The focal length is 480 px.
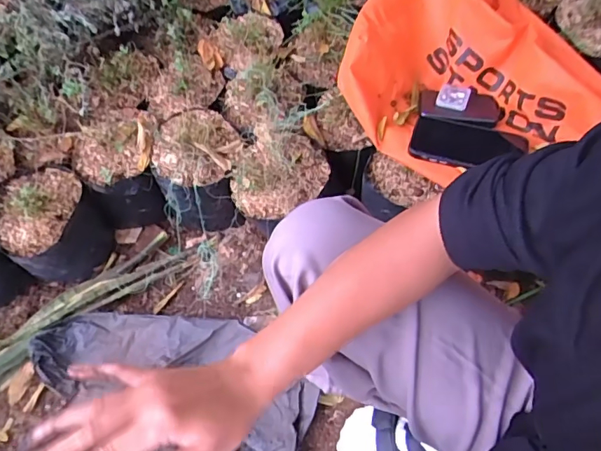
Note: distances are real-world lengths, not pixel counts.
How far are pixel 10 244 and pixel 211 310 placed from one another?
0.331 metres

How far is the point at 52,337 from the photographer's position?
0.751 m

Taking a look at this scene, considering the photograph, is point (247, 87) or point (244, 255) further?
point (244, 255)

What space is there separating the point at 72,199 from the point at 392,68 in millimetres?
541

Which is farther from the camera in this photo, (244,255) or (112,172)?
(244,255)

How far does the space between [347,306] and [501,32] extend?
20.31 inches

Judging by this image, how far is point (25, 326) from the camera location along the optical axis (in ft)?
2.585

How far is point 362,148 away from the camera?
73.5 centimetres

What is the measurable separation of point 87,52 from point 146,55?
0.107 meters

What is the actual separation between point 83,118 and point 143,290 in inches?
12.57

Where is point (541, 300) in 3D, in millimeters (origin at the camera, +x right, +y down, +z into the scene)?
(156, 48, 310)

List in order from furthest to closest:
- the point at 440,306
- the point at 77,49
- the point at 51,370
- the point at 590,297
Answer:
1. the point at 77,49
2. the point at 51,370
3. the point at 440,306
4. the point at 590,297

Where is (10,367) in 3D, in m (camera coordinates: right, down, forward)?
(-0.474, 0.232, 0.766)

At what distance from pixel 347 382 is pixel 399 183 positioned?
1.047ft

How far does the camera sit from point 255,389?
0.342 meters

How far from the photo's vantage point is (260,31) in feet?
2.819

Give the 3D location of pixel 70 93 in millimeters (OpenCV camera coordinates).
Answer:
(-386, -221, 792)

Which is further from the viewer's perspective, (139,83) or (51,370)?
(139,83)

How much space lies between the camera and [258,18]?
2.886 feet

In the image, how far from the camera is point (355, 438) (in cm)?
65.1

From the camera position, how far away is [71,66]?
0.792 m

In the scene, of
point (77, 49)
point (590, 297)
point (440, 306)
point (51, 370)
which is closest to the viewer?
point (590, 297)

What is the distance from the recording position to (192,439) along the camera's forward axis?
31.0cm
